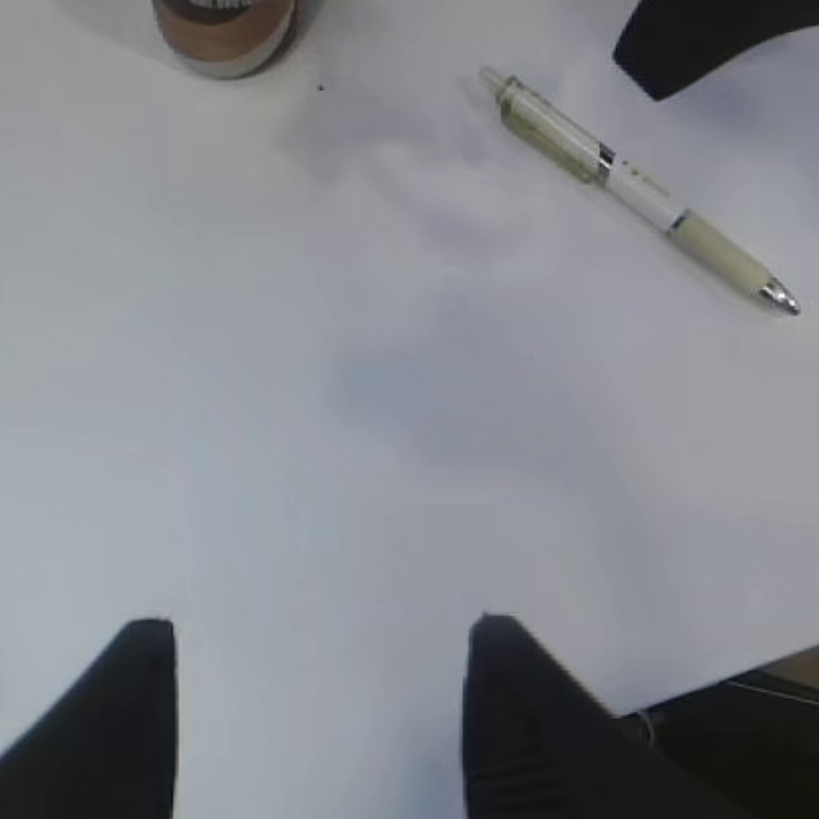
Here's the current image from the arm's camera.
The horizontal offset in the image from the tool tip to the beige pen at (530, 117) is 8.1 cm to the right.
Your fingertips get to the coffee bottle if you move the hand 3.1 cm to the left, 7.9 cm up and 27.3 cm forward.
Along where the gripper points, the separation between its tips and the beige pen is 29.0 cm.
